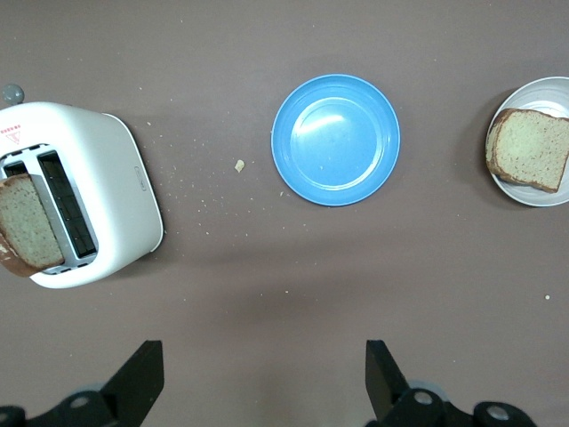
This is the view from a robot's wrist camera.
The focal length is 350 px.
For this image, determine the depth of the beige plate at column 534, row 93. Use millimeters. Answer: About 529 mm
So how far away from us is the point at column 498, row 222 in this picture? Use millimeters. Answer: About 571 mm
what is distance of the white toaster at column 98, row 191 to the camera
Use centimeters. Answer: About 40.5 cm
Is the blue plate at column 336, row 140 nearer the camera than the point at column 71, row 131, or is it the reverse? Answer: The point at column 71, row 131
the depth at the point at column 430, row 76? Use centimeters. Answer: About 53.5 cm
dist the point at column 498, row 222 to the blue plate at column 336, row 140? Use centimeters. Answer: About 30.6 cm
